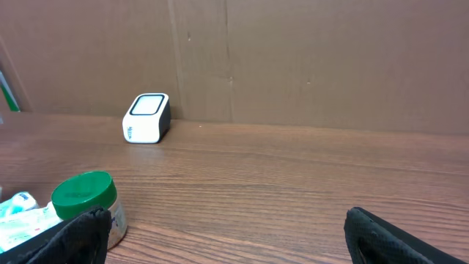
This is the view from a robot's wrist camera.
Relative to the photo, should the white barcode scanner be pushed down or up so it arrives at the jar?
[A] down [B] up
A
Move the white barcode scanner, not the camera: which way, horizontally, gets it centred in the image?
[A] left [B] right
B
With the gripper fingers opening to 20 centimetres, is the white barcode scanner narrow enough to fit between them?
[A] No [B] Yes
B
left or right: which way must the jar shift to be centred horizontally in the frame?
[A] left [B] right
B
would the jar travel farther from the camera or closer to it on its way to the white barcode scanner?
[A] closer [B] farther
B
